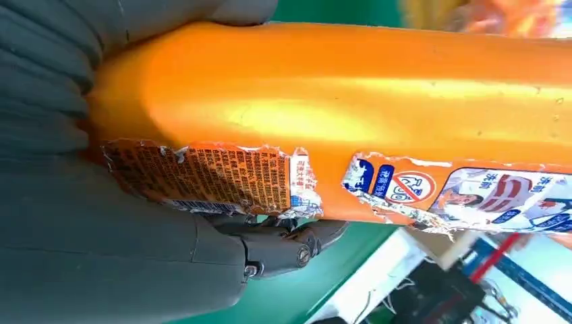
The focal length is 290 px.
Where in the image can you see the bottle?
(324,101)

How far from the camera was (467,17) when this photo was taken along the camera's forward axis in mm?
344

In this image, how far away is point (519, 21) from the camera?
348mm

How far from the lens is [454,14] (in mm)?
358

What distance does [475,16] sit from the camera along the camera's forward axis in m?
0.34
